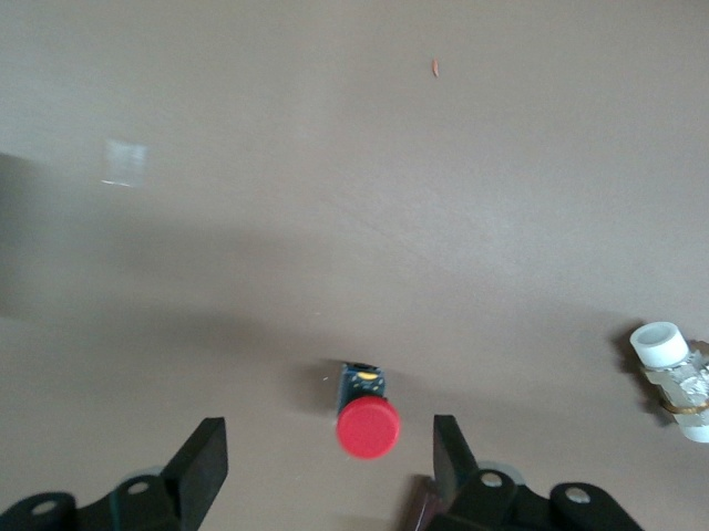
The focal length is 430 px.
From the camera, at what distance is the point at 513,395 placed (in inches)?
13.41

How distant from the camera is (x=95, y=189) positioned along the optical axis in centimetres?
29.5

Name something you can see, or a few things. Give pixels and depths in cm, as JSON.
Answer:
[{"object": "red button", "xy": [366, 425], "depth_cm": 25.0}]

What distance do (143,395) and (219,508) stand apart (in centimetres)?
10.6

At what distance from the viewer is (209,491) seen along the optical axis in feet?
0.450

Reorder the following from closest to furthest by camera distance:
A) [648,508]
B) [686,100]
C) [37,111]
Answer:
[37,111], [686,100], [648,508]

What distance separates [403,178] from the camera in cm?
31.3

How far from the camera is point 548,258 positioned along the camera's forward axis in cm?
33.0

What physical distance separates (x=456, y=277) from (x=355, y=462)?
165 millimetres

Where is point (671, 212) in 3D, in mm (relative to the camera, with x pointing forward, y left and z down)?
(335, -247, -45)

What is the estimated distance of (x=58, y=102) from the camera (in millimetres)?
287

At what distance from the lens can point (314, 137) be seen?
304 mm

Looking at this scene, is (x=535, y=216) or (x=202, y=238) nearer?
(x=202, y=238)

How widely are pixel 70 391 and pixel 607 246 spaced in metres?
0.419

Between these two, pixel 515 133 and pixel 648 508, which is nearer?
pixel 515 133

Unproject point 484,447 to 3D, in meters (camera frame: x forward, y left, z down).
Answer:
(0.344, -0.102, 0.143)

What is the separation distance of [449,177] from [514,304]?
11.1cm

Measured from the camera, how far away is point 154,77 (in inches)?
11.43
